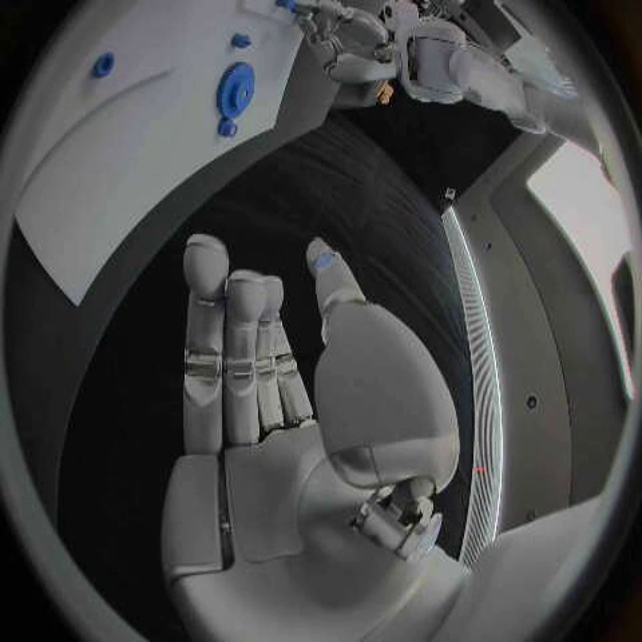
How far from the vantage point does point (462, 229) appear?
178.8 cm

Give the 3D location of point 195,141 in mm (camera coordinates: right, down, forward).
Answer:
(-147, -177, 149)

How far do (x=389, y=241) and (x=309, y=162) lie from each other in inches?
29.40

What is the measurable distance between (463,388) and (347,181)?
1665mm

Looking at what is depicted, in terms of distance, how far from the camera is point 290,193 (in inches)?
36.53

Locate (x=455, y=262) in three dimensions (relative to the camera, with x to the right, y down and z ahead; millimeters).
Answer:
(1729, -581, 1805)

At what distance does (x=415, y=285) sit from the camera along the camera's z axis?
123.6 centimetres

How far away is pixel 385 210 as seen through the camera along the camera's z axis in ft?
4.459

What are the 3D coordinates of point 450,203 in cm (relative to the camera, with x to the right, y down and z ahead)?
(202.7, -142.3, 206.6)

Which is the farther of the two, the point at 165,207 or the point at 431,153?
the point at 431,153

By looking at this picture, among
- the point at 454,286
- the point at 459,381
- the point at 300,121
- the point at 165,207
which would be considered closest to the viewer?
the point at 165,207

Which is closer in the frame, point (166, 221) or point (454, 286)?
point (166, 221)

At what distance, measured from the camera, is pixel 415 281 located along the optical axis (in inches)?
49.15

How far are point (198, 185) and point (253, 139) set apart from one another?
0.461 feet

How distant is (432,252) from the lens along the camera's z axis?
1.584 meters

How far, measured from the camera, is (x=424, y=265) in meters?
1.403

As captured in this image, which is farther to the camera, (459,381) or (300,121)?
(459,381)

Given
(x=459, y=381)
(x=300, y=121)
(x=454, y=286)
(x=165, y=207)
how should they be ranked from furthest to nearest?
1. (x=454, y=286)
2. (x=459, y=381)
3. (x=300, y=121)
4. (x=165, y=207)

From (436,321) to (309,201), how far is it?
118.1 cm

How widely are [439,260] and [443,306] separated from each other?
0.518 m

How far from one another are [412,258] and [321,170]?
904mm

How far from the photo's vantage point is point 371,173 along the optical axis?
4.821 ft

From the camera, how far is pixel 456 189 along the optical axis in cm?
185.6
